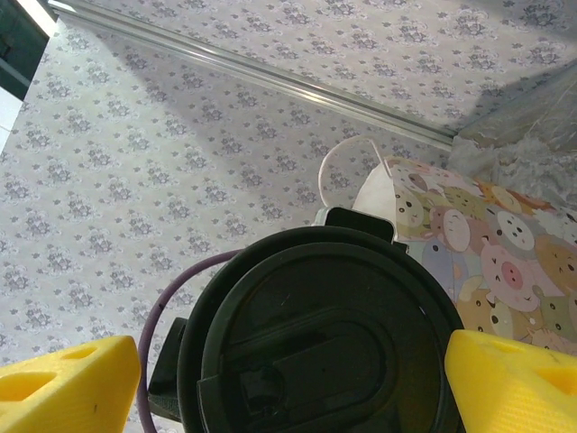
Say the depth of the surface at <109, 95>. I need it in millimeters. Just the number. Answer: 781
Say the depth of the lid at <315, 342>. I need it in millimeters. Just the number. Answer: 99
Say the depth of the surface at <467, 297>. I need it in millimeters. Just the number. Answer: 289
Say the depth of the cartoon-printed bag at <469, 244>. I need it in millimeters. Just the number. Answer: 319
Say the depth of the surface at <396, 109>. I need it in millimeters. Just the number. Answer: 825
